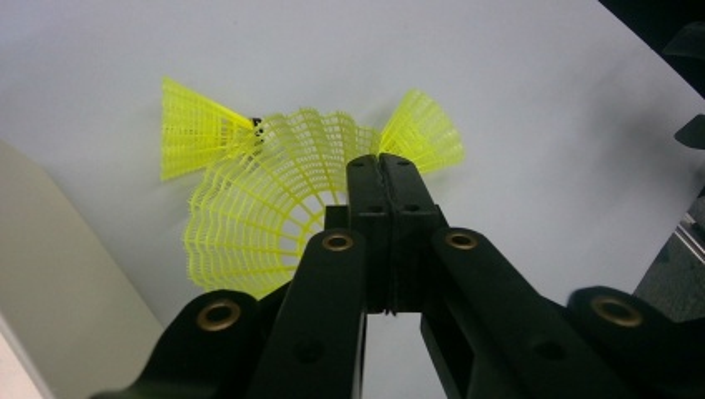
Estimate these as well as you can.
Taking depth into account, what's the distance between point column 665, row 195 and point column 411, row 93? (Unit: cm) Return JSON. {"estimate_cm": 26.9}
Taking depth into account, what's the distance between point column 406, row 221 and point column 409, row 175? (Unit: cm) Return JSON. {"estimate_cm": 2.9}
Taking depth into account, what's the distance between point column 542, row 271 and point column 230, row 90? (Unit: cm) Return JSON. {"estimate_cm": 28.2}
For this image, determine the depth of point column 409, row 175. (Unit: cm) Return JSON. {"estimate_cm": 10.9}
How far off is point column 406, row 221 from whoever took this picture? (Unit: cm) Return JSON. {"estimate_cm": 8.3}
How far off is point column 665, row 195 from whoever took this picture? (Unit: cm) Return JSON. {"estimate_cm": 32.9}
Camera distance of point column 230, row 90? (Unit: cm) Return JSON. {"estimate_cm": 27.6}
